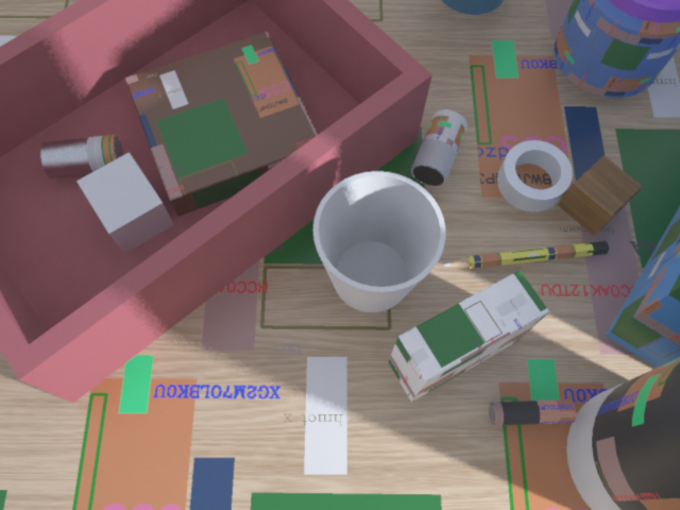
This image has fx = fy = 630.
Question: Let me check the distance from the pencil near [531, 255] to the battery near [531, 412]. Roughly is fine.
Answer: 107 millimeters

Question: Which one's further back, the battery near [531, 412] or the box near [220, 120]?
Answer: the box

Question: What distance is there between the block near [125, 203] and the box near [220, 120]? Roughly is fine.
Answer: 89 millimeters

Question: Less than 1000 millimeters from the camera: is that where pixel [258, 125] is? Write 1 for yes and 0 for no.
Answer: 1

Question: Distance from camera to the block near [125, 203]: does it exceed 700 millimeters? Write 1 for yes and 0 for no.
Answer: 0

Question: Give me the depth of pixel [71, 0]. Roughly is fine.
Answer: 521 millimeters

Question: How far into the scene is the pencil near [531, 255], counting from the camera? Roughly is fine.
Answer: 431 millimeters

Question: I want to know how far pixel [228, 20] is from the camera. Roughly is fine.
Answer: 511 millimeters

